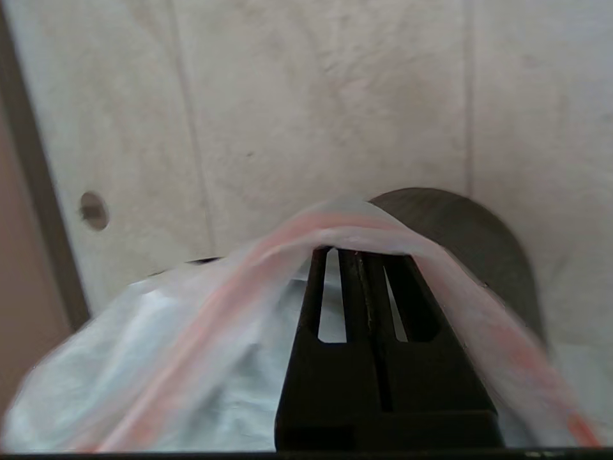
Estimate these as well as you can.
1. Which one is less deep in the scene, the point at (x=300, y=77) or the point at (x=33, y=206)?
The point at (x=300, y=77).
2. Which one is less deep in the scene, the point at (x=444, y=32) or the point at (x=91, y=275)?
The point at (x=444, y=32).
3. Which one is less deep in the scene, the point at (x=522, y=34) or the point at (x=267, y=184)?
The point at (x=522, y=34).
